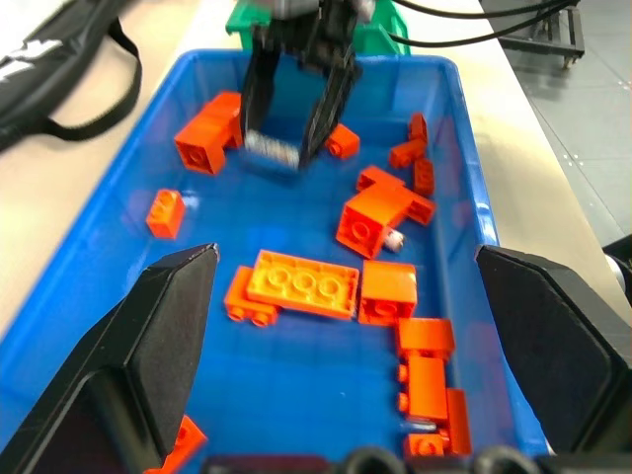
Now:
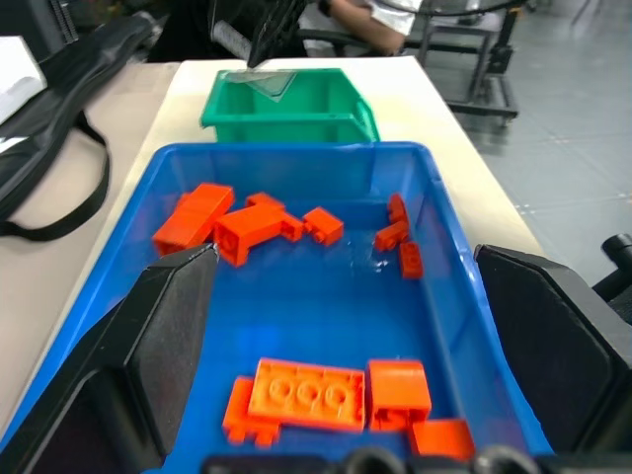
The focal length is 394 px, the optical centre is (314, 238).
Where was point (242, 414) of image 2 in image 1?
[242, 295]
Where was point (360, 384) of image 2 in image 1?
[353, 280]
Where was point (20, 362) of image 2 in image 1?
[55, 241]
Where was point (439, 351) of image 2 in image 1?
[437, 261]
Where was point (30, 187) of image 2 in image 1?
[65, 89]
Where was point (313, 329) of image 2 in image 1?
[318, 233]
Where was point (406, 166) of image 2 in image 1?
[431, 83]
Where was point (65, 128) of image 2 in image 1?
[99, 35]
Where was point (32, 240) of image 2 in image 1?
[65, 139]
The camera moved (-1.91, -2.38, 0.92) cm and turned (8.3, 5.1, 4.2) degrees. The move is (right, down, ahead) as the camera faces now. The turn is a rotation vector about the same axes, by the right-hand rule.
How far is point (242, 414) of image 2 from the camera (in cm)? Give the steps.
In image 1: (242, 295)
Lens distortion: small
Corrected for the turn = (242, 295) rotated by (-8.3, -5.1, -4.2) degrees = (209, 364)
Parallax in y = 364 − 414 = -50 px
Pixels from centre = 364 − 238 = 126 px
Depth = (focal length × move down − pixels from centre × move ahead) ÷ parallax = (394 × (-2.38) − 126 × 0.92) ÷ (-50) = (-937.72 − 115.92) ÷ (-50) = -1053.64 ÷ (-50) = 21.1 cm
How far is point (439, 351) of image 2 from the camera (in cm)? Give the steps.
In image 1: (437, 261)
Lens distortion: small
Corrected for the turn = (437, 261) rotated by (-8.3, -5.1, -4.2) degrees = (405, 310)
Parallax in y = 310 − 351 = -41 px
Pixels from centre = 310 − 238 = 72 px
Depth = (focal length × move down − pixels from centre × move ahead) ÷ parallax = (394 × (-2.38) − 72 × 0.92) ÷ (-41) = (-937.72 − 66.24) ÷ (-41) = -1003.96 ÷ (-41) = 24.5 cm
